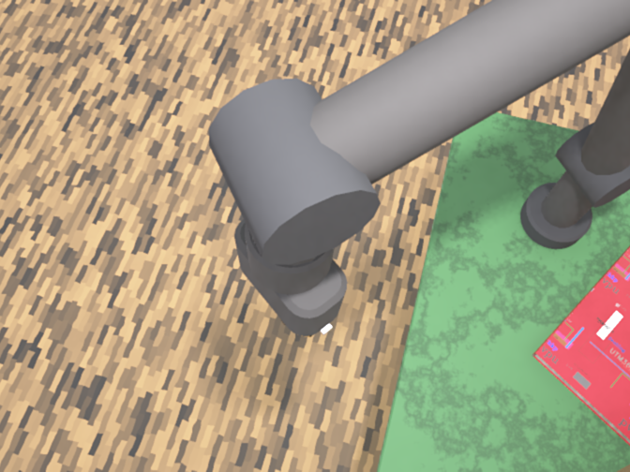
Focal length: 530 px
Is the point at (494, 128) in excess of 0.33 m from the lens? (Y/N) Y.
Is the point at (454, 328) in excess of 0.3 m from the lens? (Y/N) Y.
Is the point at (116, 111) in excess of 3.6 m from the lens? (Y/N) N.
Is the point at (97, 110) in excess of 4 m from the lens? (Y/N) N.
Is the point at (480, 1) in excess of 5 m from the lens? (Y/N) N.
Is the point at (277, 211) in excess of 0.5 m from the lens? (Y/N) N.
